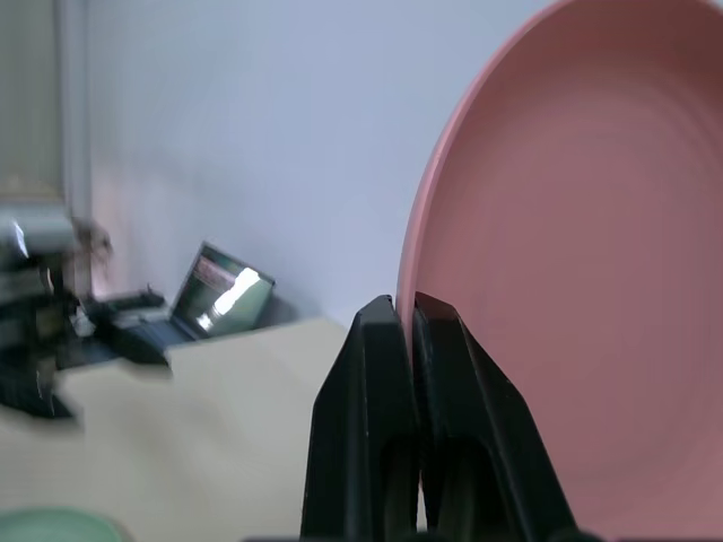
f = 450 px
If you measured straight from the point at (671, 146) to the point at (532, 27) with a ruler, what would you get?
87 mm.
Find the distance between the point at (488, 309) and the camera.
118 mm.
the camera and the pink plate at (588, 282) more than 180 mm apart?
No.
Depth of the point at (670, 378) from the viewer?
148 mm.
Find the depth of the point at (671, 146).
146 mm.
